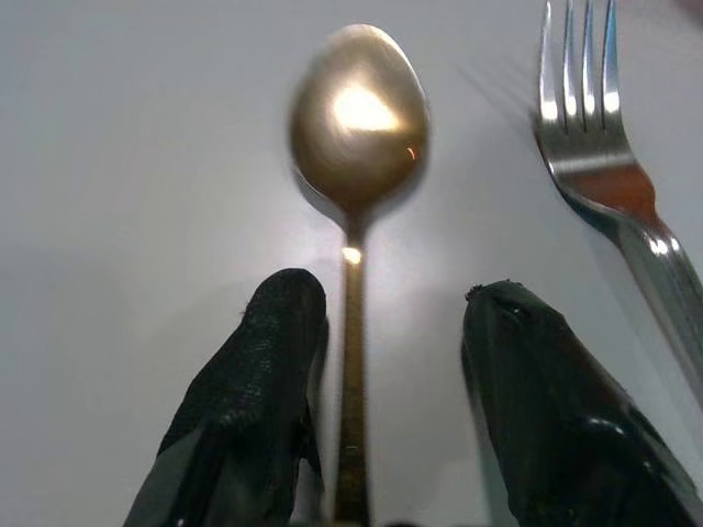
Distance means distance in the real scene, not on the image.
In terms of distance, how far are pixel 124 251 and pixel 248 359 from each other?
0.247ft

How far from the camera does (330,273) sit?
11.7 cm

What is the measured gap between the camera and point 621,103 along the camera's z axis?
0.140 m

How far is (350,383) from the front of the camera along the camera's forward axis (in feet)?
0.340

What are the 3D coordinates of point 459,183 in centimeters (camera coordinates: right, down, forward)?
(3.0, -2.3, 12.9)

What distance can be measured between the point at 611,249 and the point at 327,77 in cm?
8.9

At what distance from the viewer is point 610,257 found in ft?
0.386

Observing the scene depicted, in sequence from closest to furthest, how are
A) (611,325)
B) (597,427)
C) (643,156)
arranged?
(597,427)
(611,325)
(643,156)

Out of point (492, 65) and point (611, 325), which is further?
point (492, 65)

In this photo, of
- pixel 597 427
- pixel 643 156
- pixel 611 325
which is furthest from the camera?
pixel 643 156

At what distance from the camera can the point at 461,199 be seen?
0.127 meters

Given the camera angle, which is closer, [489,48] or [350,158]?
[350,158]

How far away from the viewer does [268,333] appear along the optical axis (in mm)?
73

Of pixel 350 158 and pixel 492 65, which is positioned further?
pixel 492 65

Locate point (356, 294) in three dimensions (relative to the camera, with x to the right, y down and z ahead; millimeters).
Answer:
(0, 8, 114)

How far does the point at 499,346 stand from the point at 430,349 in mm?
26

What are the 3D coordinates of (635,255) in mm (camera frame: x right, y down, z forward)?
(71, -3, 114)

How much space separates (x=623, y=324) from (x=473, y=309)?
4.1 cm

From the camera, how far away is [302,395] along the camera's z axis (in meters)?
0.082

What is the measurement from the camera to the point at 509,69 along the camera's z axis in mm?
143

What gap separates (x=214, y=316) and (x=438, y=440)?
6.1cm

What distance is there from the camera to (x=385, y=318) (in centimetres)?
11.1

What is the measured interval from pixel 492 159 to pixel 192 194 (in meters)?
0.089
